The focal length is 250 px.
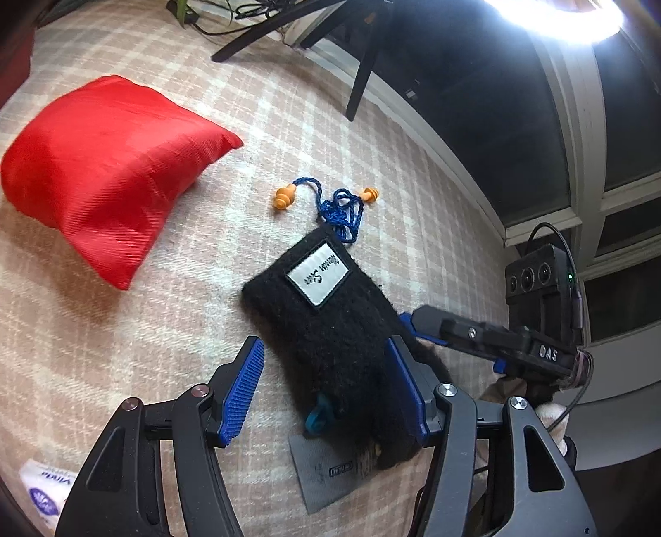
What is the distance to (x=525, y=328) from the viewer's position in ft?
0.355

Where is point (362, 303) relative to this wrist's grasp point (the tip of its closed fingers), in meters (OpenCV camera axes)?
(0.023, -0.017, 0.027)

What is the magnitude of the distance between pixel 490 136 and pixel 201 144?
55.8 cm

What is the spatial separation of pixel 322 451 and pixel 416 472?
14.8 cm

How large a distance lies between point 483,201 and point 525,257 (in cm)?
52.0

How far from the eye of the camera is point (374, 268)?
0.728 feet

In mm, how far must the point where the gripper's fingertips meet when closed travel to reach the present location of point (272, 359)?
37

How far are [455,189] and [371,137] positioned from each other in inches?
11.05

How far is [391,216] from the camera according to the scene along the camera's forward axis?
0.261 metres

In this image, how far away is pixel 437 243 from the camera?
0.325m

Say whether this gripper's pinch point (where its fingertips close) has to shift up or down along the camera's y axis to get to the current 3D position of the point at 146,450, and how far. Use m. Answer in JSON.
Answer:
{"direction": "down", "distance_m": 0.019}

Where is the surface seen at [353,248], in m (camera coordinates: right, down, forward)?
(0.022, -0.023, 0.209)

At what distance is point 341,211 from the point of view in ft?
0.644

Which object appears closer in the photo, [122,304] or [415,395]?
[415,395]

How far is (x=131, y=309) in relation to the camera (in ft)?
0.321

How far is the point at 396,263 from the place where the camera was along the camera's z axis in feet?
0.805

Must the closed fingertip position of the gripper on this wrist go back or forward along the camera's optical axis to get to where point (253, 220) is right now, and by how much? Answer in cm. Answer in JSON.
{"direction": "forward", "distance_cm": 2.5}

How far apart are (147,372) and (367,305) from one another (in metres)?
0.133

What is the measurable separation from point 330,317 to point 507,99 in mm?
512

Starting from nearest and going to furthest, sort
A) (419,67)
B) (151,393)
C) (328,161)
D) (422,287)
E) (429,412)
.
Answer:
(429,412) → (151,393) → (328,161) → (422,287) → (419,67)

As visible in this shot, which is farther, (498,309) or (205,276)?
(498,309)

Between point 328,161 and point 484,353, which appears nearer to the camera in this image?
point 484,353

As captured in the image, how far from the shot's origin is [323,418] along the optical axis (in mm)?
136

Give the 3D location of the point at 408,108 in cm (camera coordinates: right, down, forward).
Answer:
(14.8, -30.0, 36.7)

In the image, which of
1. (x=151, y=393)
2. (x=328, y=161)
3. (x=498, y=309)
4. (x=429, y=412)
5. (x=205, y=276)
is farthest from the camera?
(x=498, y=309)

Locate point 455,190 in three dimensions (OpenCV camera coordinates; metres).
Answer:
(0.272, -0.178, 0.463)

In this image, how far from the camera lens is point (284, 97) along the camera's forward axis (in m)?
0.201
